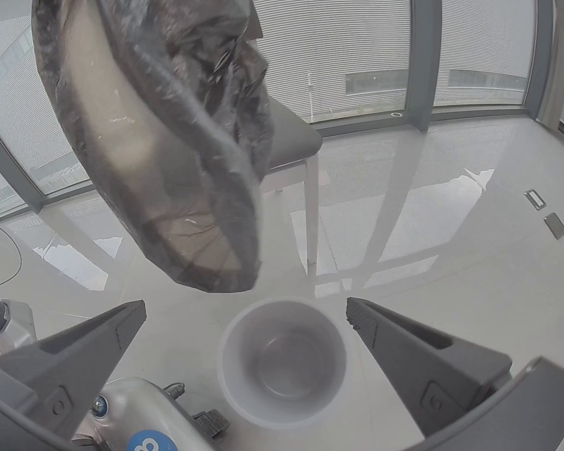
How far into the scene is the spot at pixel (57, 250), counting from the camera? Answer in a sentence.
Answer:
The spot at pixel (57, 250) is at a depth of 80.6 cm.
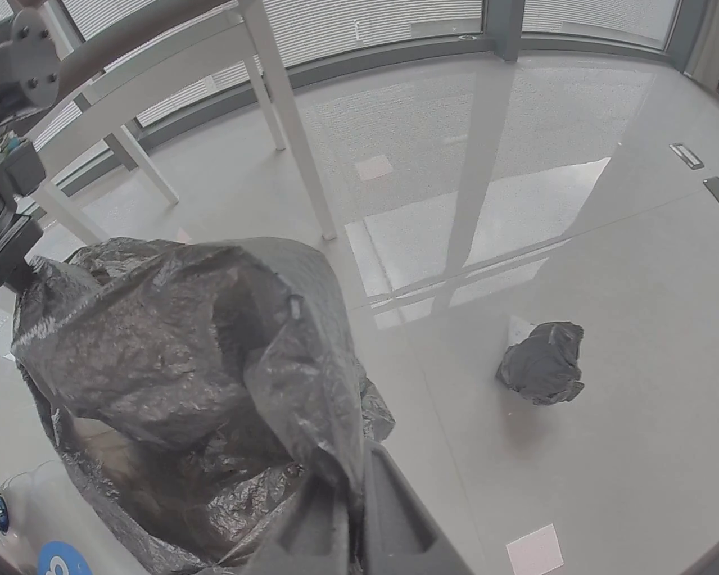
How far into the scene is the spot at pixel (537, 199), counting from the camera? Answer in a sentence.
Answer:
The spot at pixel (537, 199) is at a depth of 54.7 cm.
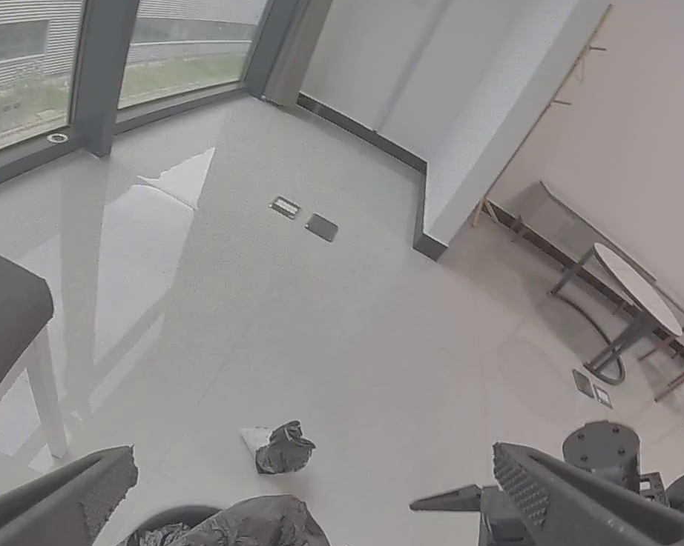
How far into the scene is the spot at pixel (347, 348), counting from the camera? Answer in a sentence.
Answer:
The spot at pixel (347, 348) is at a depth of 111.4 cm.
